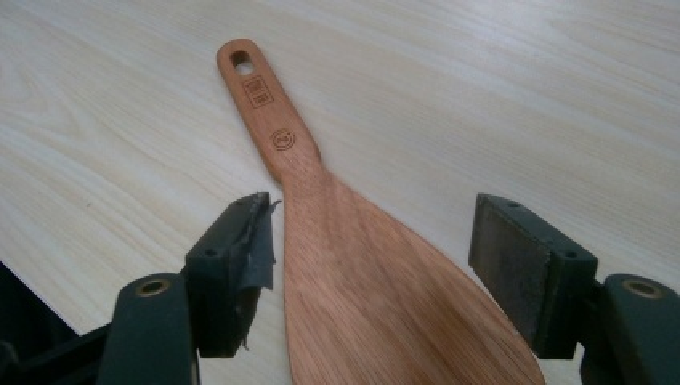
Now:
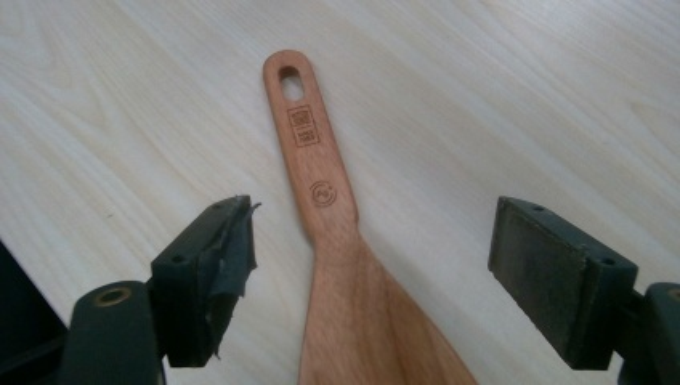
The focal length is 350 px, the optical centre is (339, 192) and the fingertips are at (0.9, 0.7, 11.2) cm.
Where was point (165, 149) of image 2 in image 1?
[136, 140]
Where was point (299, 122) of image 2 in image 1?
[253, 90]
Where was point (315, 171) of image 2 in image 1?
[273, 123]
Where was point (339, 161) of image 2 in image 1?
[293, 111]
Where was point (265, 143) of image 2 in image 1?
[226, 117]
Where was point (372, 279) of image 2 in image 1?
[342, 201]
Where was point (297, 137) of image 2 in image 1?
[253, 101]
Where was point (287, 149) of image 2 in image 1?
[245, 112]
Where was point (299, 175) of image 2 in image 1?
[258, 130]
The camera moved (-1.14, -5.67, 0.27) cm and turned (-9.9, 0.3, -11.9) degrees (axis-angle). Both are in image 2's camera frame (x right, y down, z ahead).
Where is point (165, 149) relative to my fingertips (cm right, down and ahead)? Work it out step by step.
In image 1: (136, 140)
Lens distortion: small
With the camera's turn undone = (136, 140) rotated by (9.9, -0.3, 11.9) degrees = (145, 32)
Disparity in y = 32 - 149 = -117 px
Pixels from centre = 32 - 192 = -160 px
Depth = (focal length * move down - pixels from centre * move ahead) / disparity = (350 * (-5.67) - (-160) * 0.27) / (-117) = (-1984.5 - (-43.2)) / (-117) = -1941.3 / (-117) = 16.6 cm
Right of the camera = (x - centre x) * depth / focal length = (165 - 339) * 16.6 / 350 = -8.3 cm
Down from the camera = (y - centre y) * depth / focal length = (149 - 192) * 16.6 / 350 = -2.0 cm
Offset = (right, down, depth) - fingertips = (-8.3, -2.0, 16.6) - (0.9, 0.7, 11.2) = (-9.2, -2.7, 5.4) cm
Would the fingertips close on that exact spot? no
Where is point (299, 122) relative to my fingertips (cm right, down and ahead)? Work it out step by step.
In image 1: (253, 90)
Lens distortion: small
With the camera's turn undone = (253, 90) rotated by (9.9, -0.3, 11.9) degrees = (276, 3)
Disparity in y = 3 - 122 = -119 px
Pixels from centre = 3 - 192 = -189 px
Depth = (focal length * move down - pixels from centre * move ahead) / disparity = (350 * (-5.67) - (-189) * 0.27) / (-119) = (-1984.5 - (-51.03)) / (-119) = -1933.47 / (-119) = 16.2 cm
Right of the camera = (x - centre x) * depth / focal length = (299 - 339) * 16.2 / 350 = -1.9 cm
Down from the camera = (y - centre y) * depth / focal length = (122 - 192) * 16.2 / 350 = -3.2 cm
Offset = (right, down, depth) - fingertips = (-1.9, -3.2, 16.2) - (0.9, 0.7, 11.2) = (-2.8, -3.9, 5.0) cm
Would the fingertips close on that exact spot? no
